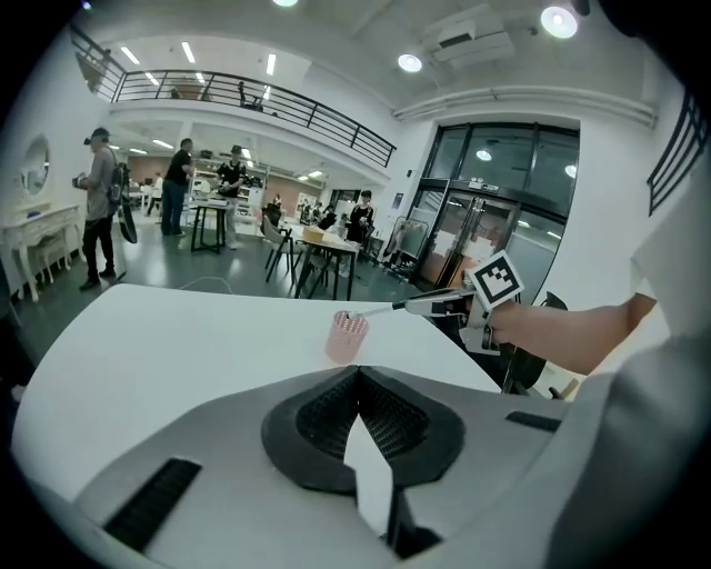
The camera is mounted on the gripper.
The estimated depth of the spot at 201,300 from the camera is 37.5cm.
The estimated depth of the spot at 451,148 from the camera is 337.1cm.
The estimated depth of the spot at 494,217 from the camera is 262.2cm.
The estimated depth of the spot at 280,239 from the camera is 185.0cm.
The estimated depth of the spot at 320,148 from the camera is 340.7cm.
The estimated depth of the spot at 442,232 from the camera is 354.8cm.
